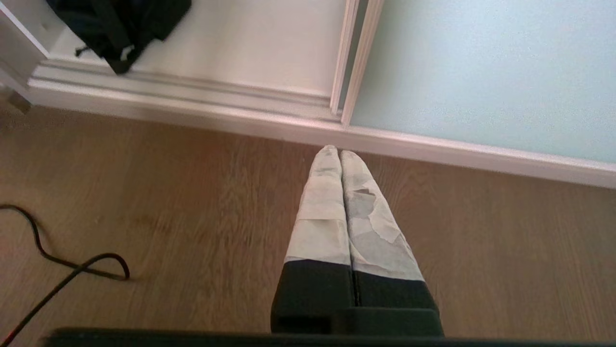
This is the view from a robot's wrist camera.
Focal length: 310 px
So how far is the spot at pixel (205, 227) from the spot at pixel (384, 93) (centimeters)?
48
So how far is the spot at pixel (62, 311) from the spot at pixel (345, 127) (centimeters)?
71
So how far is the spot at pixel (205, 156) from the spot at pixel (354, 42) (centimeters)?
45
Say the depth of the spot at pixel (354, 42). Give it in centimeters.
53
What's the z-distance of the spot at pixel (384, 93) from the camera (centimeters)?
61
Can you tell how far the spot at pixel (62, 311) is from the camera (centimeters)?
61
